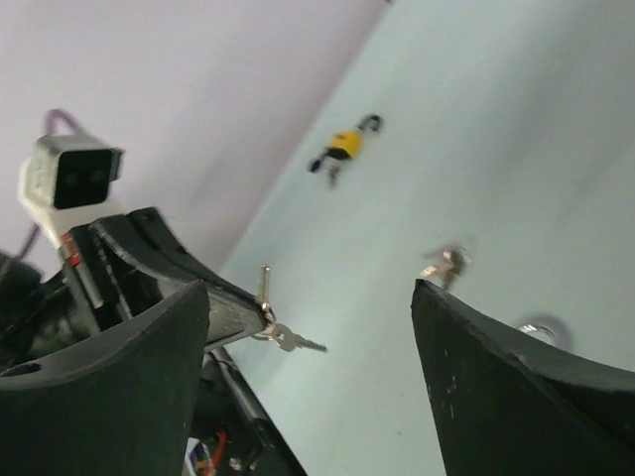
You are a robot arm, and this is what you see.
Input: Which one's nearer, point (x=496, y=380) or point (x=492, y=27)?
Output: Point (x=496, y=380) sits closer.
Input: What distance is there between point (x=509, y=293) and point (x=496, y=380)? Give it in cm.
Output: My estimate is 32 cm.
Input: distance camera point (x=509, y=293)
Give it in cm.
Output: The camera is 37 cm from point (x=509, y=293).
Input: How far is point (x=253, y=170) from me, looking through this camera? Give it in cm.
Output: About 82 cm.
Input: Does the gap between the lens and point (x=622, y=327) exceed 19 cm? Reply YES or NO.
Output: YES
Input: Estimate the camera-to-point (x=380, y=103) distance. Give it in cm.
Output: That's 65 cm.
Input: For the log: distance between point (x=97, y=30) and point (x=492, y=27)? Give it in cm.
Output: The distance is about 56 cm.
